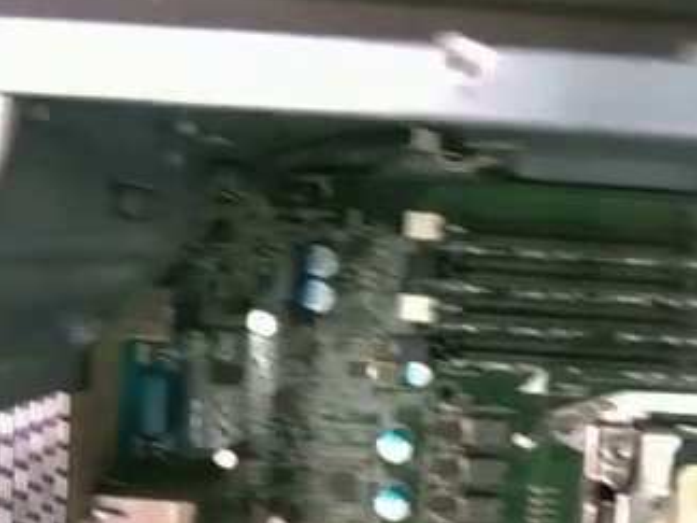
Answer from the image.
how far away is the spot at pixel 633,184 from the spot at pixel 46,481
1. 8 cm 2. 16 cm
2
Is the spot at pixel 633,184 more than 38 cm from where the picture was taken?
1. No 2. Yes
1
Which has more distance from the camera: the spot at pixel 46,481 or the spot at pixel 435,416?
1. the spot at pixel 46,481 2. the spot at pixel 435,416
2
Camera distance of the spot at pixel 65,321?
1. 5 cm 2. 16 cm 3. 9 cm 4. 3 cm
2
